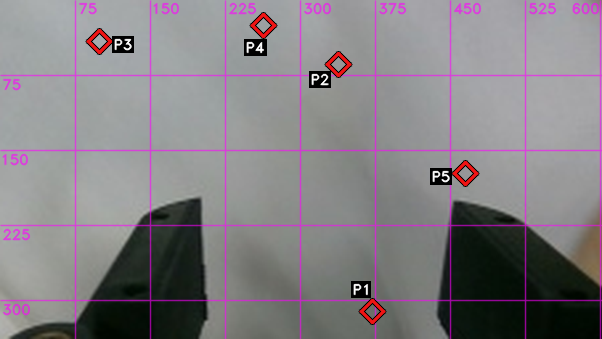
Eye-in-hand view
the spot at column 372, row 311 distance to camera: 13.2 cm.
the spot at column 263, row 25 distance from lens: 17.0 cm.
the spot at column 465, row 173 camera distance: 15.1 cm.
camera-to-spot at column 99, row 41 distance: 16.2 cm.
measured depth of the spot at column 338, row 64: 16.4 cm.
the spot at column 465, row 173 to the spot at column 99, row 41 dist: 10.6 cm.
